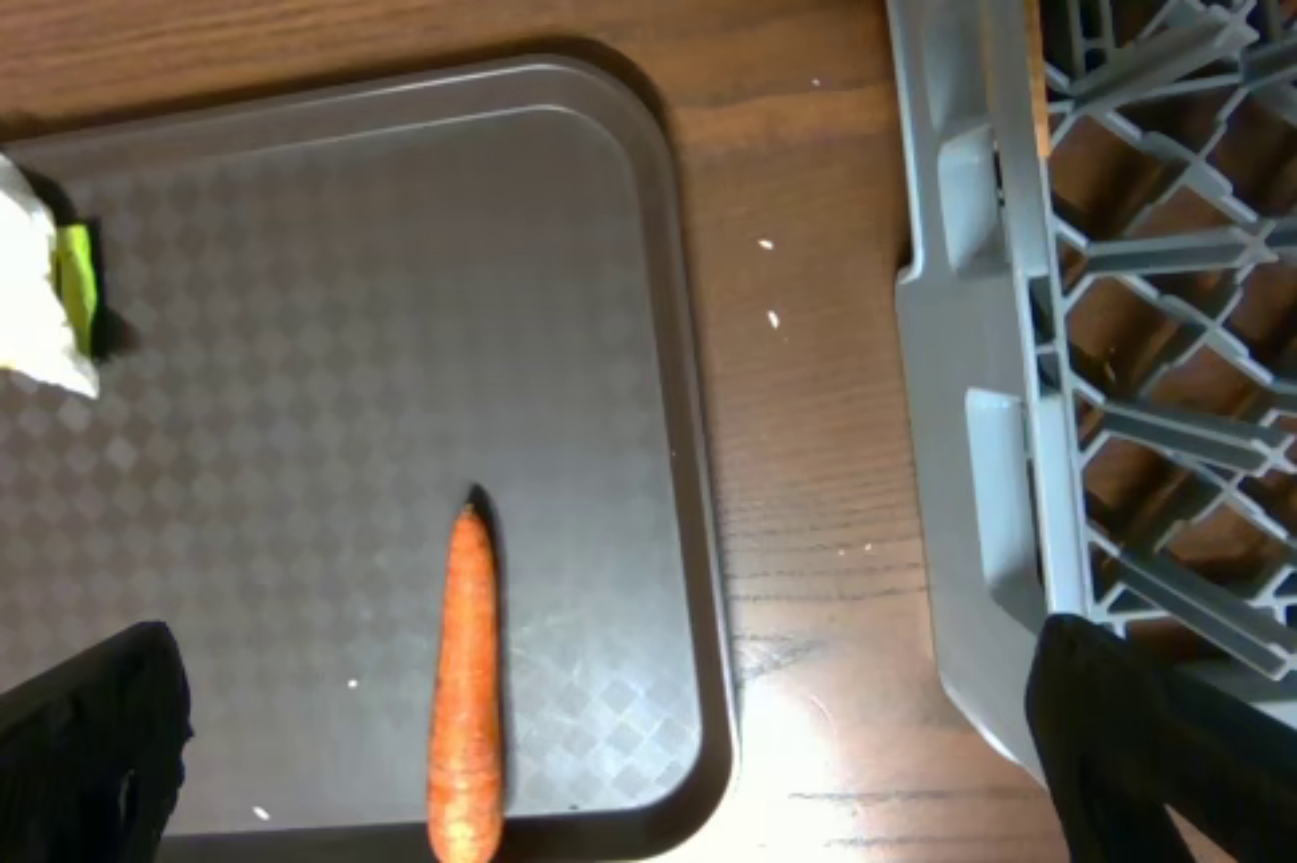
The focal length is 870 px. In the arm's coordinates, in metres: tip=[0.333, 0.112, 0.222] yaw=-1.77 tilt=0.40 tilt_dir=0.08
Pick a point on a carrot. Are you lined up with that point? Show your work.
Carrot: at (467, 773)
Where the gripper would land: (659, 442)
Error right in the picture ≈ -0.067 m
Error up in the picture ≈ -0.119 m
Picture right, in the arm's axes = (cos(yaw), sin(yaw)) = (cos(-1.77), sin(-1.77)) = (-0.198, -0.980)
Picture up, in the arm's axes = (-sin(yaw), cos(yaw)) = (0.980, -0.198)
Move = error right × picture right + error up × picture up = -0.067 × (-0.198, -0.980) + (-0.119) × (0.980, -0.198) = (-0.103, 0.089) m
Target = tip + move = (0.333, 0.112) + (-0.103, 0.089) = (0.230, 0.201) m
Length of the move = √((-0.103)² + 0.089²) = 0.136 m
Lined up (within 0.02 m)? 0.136 ≥ 0.02, so no
